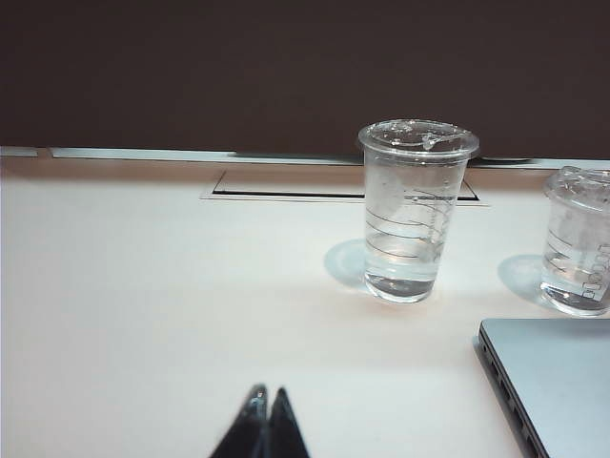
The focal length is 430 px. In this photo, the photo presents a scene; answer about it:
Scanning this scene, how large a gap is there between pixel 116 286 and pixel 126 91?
371 millimetres

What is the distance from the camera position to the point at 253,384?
12.20 inches

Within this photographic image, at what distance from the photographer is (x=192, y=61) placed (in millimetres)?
631

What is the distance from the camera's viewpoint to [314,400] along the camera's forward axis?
29.8cm

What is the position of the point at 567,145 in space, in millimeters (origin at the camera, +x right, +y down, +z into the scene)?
(408, -136, 698)

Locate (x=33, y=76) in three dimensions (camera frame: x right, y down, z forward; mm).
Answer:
(-416, -228, 646)

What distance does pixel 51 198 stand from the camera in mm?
585

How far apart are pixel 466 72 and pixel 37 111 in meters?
0.655

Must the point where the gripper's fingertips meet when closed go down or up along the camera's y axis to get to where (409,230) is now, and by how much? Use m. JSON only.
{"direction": "up", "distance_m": 0.038}

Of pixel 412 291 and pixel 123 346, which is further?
pixel 412 291

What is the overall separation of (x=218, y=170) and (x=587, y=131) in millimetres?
588

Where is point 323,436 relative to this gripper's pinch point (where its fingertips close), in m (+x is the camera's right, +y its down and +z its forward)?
(0.016, 0.092, 0.179)

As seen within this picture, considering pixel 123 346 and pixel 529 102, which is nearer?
pixel 123 346

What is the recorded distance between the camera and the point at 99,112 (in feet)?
2.210

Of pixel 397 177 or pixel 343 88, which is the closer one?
pixel 397 177

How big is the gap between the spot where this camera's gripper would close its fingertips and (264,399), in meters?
0.219

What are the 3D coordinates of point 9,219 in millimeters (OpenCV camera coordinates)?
(-371, -12, 531)

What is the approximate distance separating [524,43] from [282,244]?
17.88 inches

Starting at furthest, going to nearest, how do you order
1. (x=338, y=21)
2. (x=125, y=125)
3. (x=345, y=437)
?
(x=125, y=125) > (x=338, y=21) > (x=345, y=437)

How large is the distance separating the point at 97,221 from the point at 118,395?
29.2cm

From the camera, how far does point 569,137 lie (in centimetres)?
69.1

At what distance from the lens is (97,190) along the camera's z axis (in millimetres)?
615

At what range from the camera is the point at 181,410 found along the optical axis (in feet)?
0.946

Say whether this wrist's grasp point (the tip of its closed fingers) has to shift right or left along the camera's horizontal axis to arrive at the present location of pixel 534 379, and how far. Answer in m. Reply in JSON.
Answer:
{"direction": "right", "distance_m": 0.157}

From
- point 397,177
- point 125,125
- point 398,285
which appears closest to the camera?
point 397,177

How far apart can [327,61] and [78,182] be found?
0.405 meters

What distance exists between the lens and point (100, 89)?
0.655m
